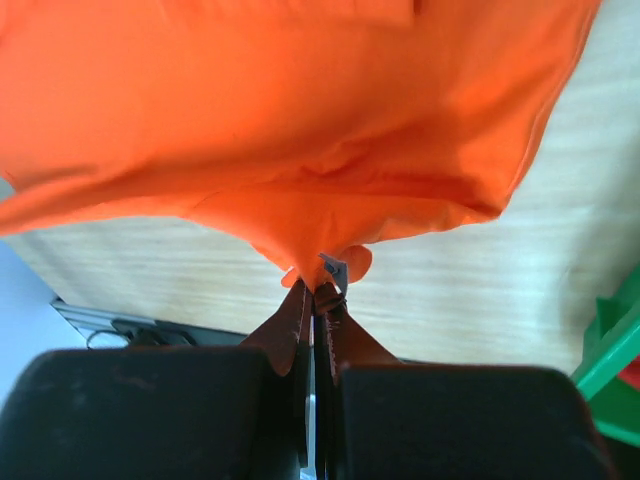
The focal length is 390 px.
### How far is pixel <546, 68> located from pixel <182, 232> (metres)?
0.345 meters

### what depth is pixel <524, 207> at
(Unit: metres)
0.232 meters

### Is distance camera to pixel <503, 42> smaller than 0.3 meters? Reply YES or NO.
YES

### If I'm looking through this camera, how far away is pixel <299, 290> (metres)?
0.127 meters

### How far does pixel <546, 68> lie from the point of view of this shot (metres)?
0.176 meters

